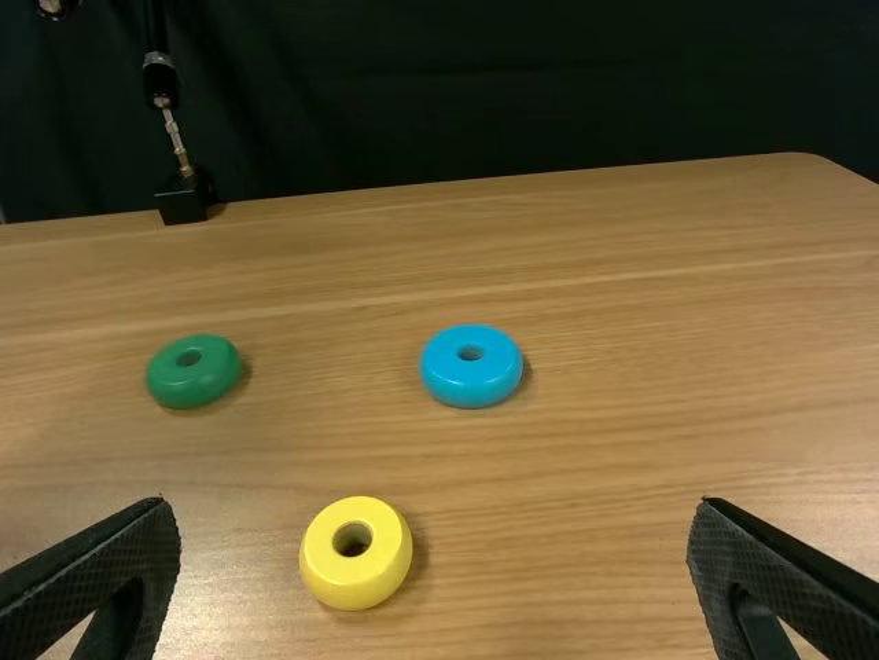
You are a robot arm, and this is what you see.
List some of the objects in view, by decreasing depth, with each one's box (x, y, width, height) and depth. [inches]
green ring: [146, 334, 97, 74], 13.1 in
blue ring: [420, 324, 103, 84], 12.4 in
yellow ring: [299, 496, 113, 114], 9.4 in

